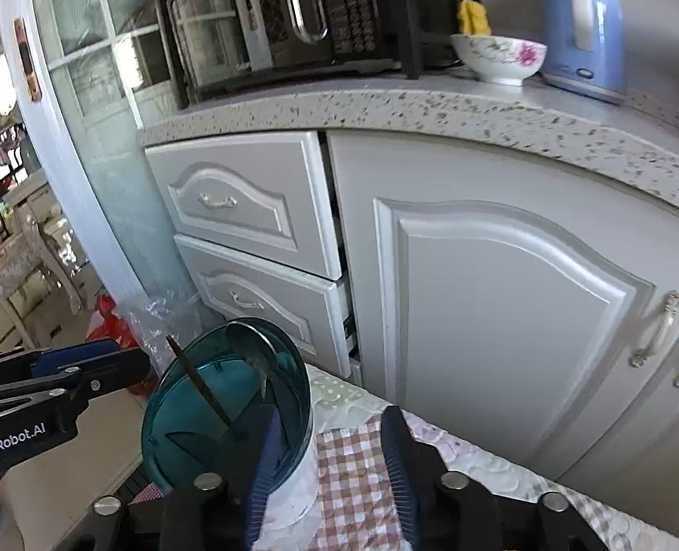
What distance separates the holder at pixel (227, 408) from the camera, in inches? 8.9 inches
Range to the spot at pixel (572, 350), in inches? 12.8 inches
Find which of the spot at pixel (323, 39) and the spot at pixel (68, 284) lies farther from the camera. The spot at pixel (68, 284)
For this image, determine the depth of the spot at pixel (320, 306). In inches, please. 20.7 inches
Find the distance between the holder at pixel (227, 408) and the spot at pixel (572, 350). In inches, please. 14.5 inches
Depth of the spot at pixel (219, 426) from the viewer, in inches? 8.6 inches
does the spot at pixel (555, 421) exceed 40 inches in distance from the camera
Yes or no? No
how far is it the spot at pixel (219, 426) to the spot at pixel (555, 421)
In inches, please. 17.8 inches
